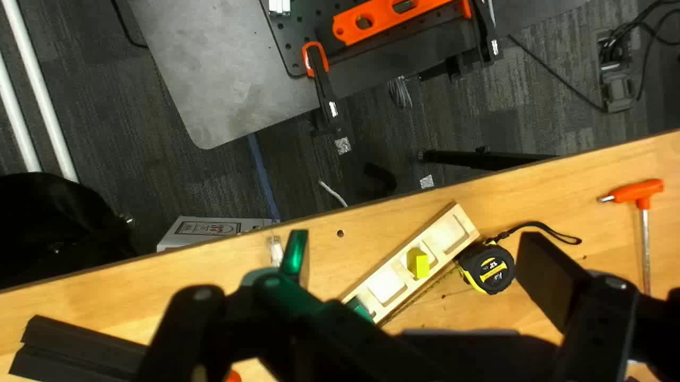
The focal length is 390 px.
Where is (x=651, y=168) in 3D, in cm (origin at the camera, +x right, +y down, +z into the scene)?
(42.8, -3.4, 54.1)

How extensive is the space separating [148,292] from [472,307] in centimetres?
40.4

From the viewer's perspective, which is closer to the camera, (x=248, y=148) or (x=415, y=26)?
(x=415, y=26)

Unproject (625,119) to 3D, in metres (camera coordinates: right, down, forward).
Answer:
(1.114, -0.292, 1.533)

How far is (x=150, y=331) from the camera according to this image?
1.475 feet

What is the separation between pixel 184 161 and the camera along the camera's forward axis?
4.061 feet

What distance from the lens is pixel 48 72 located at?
1125 millimetres

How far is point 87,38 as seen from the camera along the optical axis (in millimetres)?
1130

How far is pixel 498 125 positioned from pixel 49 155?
4.825ft

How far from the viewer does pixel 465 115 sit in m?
1.405

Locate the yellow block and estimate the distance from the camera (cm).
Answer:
(418, 264), 46.6 cm

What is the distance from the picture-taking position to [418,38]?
522 millimetres

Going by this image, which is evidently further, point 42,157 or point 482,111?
point 482,111

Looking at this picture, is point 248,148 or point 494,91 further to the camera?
point 494,91

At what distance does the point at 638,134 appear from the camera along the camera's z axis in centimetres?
155.4

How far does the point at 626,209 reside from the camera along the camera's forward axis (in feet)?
1.788

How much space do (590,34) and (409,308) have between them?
1464 mm

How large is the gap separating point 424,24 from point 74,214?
3.546 ft
